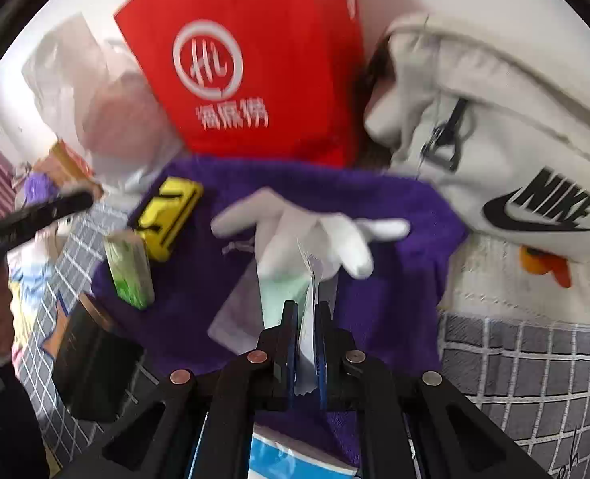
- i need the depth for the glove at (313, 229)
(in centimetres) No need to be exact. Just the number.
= 19
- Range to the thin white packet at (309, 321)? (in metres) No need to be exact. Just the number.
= 0.11
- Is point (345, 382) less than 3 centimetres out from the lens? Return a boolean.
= false
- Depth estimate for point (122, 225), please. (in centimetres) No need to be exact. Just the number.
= 32
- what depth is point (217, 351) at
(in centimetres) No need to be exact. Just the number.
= 17
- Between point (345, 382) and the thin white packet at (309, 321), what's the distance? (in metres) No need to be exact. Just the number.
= 0.04
